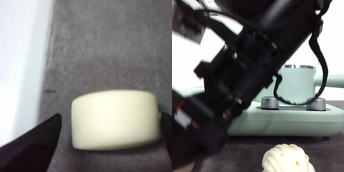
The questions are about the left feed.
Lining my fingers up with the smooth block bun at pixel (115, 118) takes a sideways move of 0.2 centimeters right.
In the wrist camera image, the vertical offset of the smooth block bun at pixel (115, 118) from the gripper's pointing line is 0.9 centimeters up.
